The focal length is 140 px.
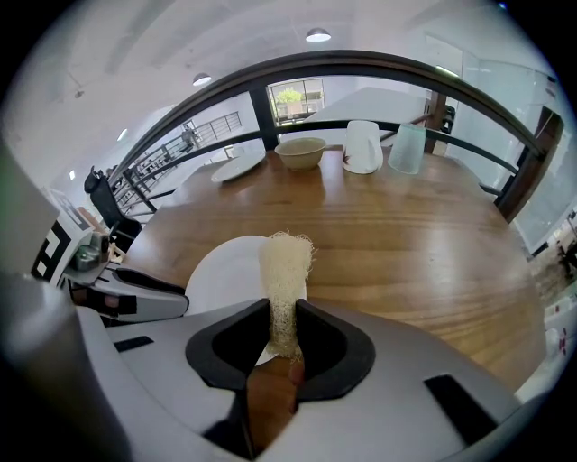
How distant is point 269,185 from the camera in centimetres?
27.7

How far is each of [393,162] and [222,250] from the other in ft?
1.263

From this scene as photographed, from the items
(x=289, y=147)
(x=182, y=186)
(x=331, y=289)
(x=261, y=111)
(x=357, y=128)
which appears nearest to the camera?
(x=331, y=289)

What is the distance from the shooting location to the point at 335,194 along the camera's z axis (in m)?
0.221

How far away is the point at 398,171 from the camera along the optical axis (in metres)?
0.237

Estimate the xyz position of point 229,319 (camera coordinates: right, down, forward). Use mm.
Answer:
(-31, 46, 62)

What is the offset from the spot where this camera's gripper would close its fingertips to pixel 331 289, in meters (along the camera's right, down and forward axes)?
(0.052, 0.006, 0.025)

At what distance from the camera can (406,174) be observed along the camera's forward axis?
227mm

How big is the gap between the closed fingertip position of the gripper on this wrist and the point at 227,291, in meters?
0.076

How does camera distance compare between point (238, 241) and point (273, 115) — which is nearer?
point (238, 241)

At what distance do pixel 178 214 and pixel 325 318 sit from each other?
38.2 centimetres

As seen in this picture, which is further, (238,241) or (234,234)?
(234,234)

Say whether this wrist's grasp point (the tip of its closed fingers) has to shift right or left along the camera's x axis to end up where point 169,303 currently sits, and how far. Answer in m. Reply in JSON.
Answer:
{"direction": "left", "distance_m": 0.113}

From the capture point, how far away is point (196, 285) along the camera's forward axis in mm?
150

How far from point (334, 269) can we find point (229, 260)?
0.131m

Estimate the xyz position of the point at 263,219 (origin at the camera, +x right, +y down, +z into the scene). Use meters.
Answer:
(-0.038, -0.020, 0.214)

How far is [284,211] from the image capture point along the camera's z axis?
217mm

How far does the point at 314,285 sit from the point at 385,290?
7.6cm

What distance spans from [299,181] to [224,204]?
0.525ft

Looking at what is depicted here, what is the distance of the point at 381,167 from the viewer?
25.6 centimetres

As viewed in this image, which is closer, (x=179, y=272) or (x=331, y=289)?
(x=331, y=289)

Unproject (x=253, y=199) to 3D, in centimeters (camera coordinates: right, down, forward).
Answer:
(-6.5, -6.2, 25.5)

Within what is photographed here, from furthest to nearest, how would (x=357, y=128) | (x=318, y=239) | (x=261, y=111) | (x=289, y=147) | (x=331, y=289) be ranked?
1. (x=261, y=111)
2. (x=289, y=147)
3. (x=357, y=128)
4. (x=318, y=239)
5. (x=331, y=289)

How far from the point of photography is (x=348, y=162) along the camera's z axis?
251 mm

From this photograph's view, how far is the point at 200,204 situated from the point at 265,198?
17.2 cm

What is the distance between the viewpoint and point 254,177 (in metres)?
0.314

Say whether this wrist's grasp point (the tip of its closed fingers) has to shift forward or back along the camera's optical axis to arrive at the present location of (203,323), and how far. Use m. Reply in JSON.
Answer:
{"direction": "back", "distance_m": 0.053}
